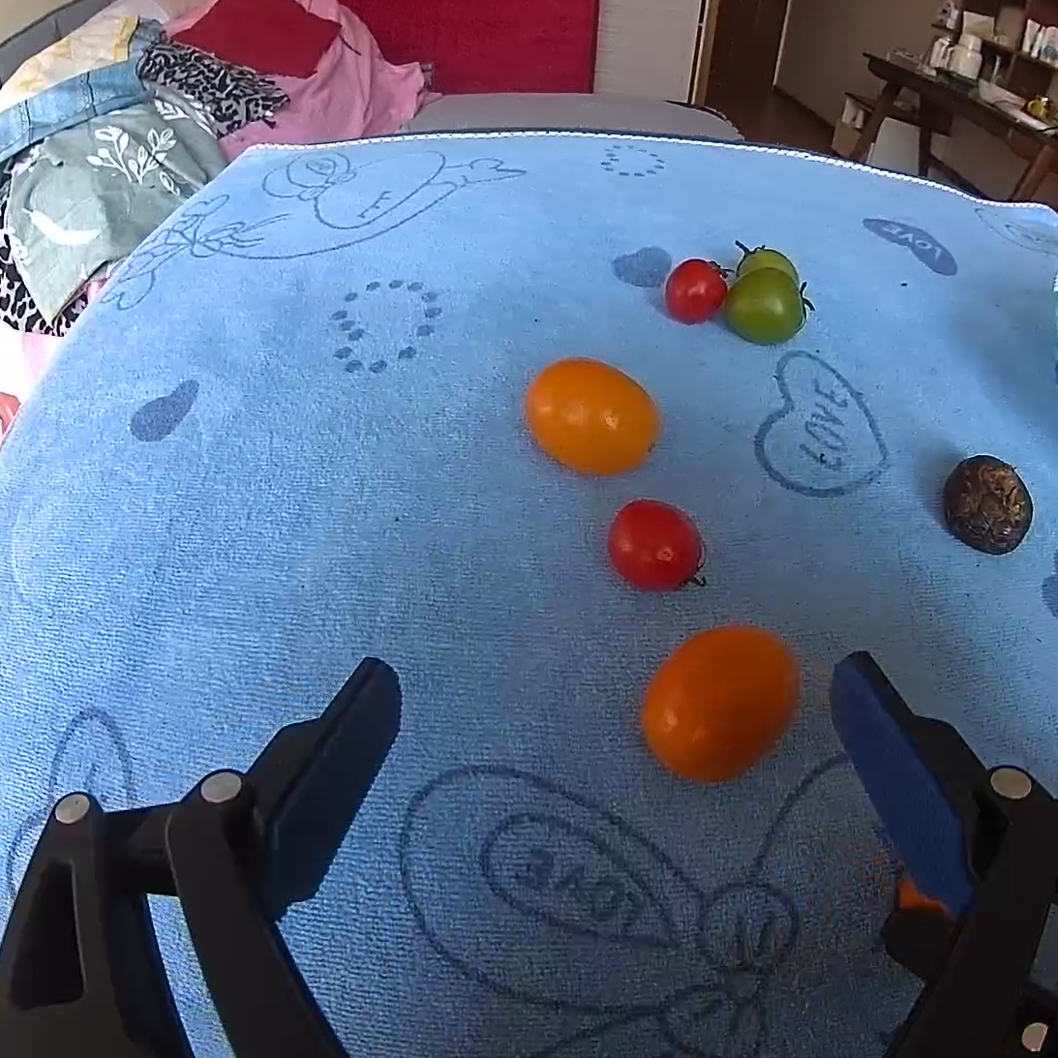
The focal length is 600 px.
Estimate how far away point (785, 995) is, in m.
0.106
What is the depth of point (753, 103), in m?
3.627
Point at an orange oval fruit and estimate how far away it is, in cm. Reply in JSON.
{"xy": [721, 702], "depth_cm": 12.6}
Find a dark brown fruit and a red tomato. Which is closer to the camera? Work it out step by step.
Dark brown fruit: pixel (987, 503), depth ~ 18.7 cm
Red tomato: pixel (695, 290), depth ~ 24.4 cm
Depths: 18.7 < 24.4
Closer to the camera: dark brown fruit
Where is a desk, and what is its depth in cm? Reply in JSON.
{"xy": [957, 101], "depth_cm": 142.1}
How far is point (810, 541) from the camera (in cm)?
19.2
